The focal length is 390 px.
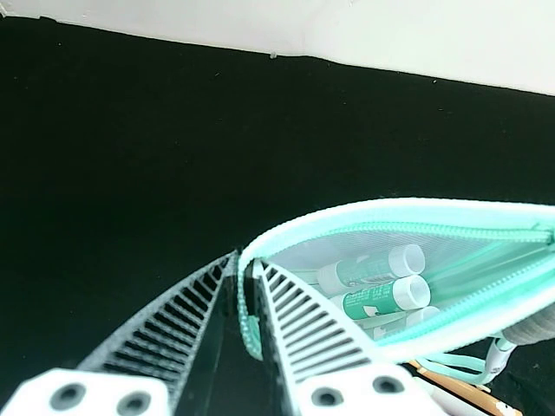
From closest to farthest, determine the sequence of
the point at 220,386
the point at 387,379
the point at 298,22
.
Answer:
the point at 387,379 < the point at 220,386 < the point at 298,22

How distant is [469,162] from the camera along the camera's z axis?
36.4 centimetres

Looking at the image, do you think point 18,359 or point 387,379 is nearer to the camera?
point 387,379

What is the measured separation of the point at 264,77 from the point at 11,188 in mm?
255

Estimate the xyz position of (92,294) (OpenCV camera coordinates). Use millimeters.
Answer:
(-152, 71, 324)

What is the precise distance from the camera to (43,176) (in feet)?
1.17

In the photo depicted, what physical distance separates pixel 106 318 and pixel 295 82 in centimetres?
27.4

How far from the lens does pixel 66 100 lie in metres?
0.38

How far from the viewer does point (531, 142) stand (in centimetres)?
37.0

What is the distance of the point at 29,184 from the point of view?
1.162 feet

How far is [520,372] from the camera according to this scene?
30.8 cm

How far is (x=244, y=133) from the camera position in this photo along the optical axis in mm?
372

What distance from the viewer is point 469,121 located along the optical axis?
1.235 feet

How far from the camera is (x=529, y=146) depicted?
0.37m

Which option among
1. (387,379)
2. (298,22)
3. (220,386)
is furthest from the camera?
(298,22)

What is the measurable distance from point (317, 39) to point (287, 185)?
16.5 cm

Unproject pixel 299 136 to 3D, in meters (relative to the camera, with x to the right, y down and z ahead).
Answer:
(0.021, -0.068, 0.372)

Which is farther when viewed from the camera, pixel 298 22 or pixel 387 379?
pixel 298 22

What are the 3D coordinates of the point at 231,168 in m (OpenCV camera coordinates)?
(-0.042, -0.036, 0.360)

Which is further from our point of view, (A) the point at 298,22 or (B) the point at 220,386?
(A) the point at 298,22

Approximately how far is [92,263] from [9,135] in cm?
15.5

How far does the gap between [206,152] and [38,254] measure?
0.17 meters

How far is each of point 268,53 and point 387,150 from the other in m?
0.16
